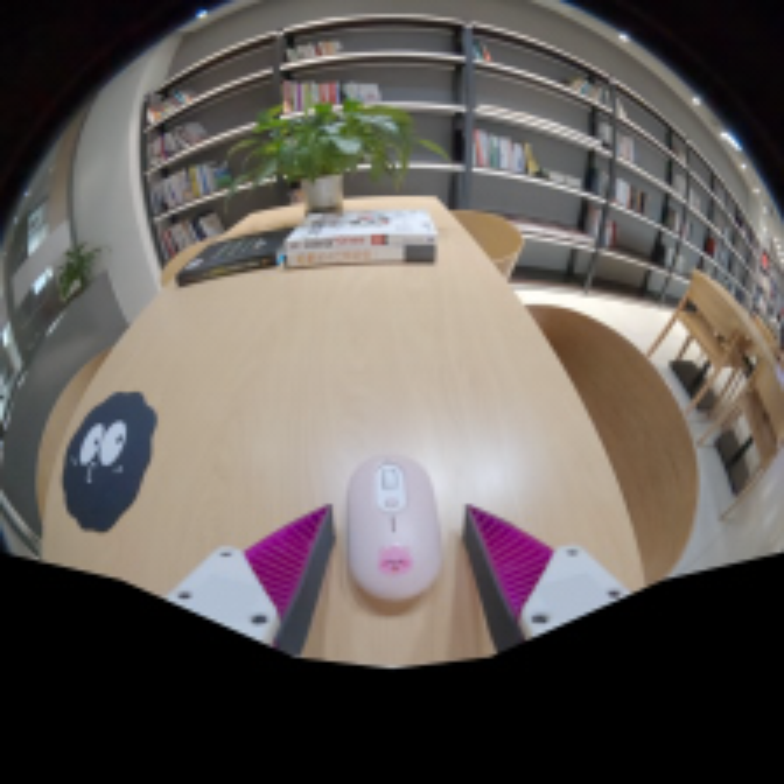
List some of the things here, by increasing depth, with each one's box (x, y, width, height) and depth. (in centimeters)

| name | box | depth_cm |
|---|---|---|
| pink computer mouse | [346, 455, 95, 143] | 16.8 |
| wooden table | [42, 196, 602, 469] | 29.8 |
| thick white book | [287, 245, 151, 25] | 48.9 |
| thick white book | [287, 210, 151, 42] | 49.1 |
| black book | [175, 228, 115, 59] | 51.1 |
| wooden chair | [452, 210, 73, 70] | 80.6 |

